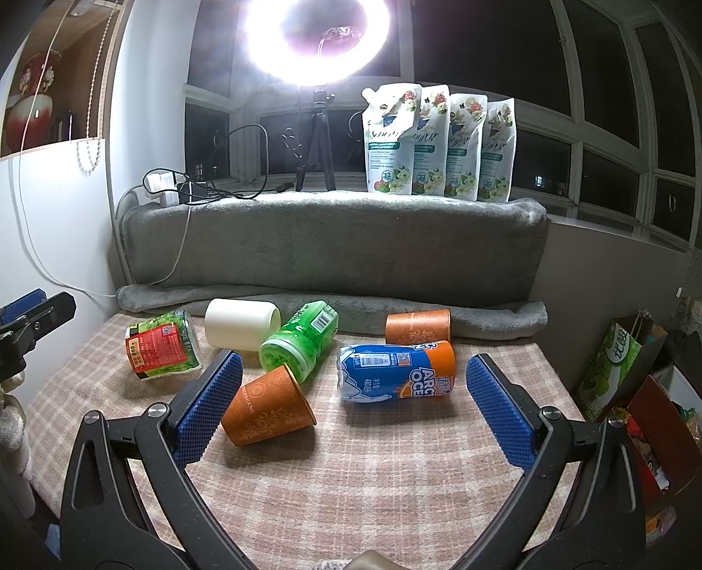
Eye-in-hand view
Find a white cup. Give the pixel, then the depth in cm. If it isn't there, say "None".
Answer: (241, 325), 33 cm
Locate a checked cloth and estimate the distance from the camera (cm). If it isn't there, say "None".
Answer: (352, 460), 21 cm
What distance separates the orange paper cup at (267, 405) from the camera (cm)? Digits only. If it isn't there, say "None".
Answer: 21
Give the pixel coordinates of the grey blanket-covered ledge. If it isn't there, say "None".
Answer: (334, 246)
